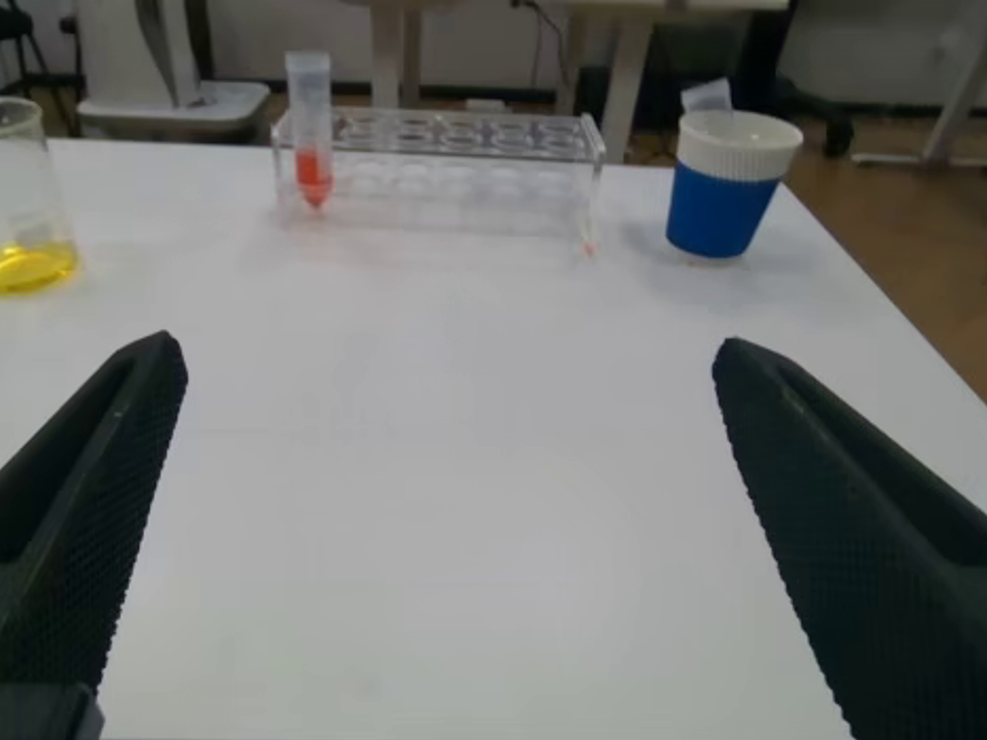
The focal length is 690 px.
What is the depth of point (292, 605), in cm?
27.6
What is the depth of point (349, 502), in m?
0.319
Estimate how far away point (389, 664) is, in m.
0.256
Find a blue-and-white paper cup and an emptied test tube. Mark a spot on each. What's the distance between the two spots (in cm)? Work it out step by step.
Blue-and-white paper cup: at (738, 146), depth ~ 43.6 cm
Emptied test tube: at (307, 64), depth ~ 47.4 cm
Offset across the image ~ 28.9 cm
Depth offset = 47.4 - 43.6 = 3.8 cm
Straight-line distance = sqrt(offset across the image**2 + depth offset**2) = sqrt(28.9**2 + 3.8**2) = 29.1 cm
